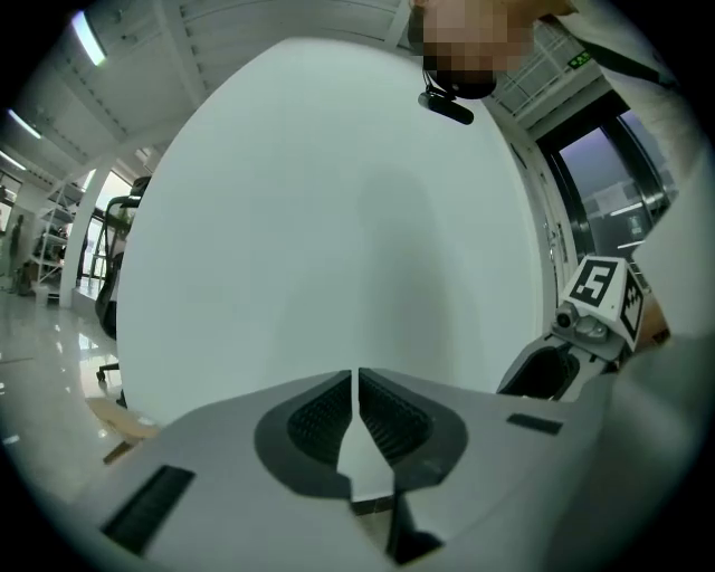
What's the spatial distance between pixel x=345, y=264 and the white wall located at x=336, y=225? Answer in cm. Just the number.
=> 8.3
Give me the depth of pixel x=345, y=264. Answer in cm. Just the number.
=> 32.2
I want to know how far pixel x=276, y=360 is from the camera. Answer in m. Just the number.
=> 0.272
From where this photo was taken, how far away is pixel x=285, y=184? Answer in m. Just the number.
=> 0.307
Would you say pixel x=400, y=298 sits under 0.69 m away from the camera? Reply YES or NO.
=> YES
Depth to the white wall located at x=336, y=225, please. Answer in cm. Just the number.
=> 32.5
